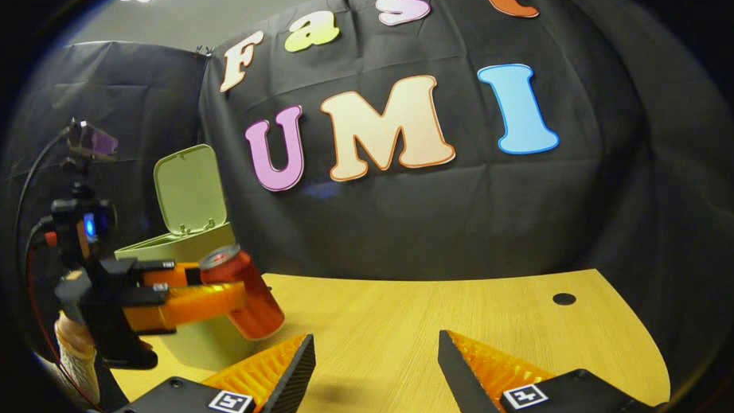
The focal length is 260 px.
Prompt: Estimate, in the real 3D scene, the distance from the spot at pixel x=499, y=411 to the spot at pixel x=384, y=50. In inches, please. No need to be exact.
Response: 33 inches

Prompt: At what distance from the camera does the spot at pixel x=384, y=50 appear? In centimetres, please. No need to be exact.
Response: 64 centimetres

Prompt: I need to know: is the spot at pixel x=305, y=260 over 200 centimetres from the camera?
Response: no

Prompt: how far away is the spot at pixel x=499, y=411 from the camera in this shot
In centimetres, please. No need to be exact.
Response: 5 centimetres

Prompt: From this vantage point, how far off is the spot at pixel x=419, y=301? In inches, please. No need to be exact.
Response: 20 inches

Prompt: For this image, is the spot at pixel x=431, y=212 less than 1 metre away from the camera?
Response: yes

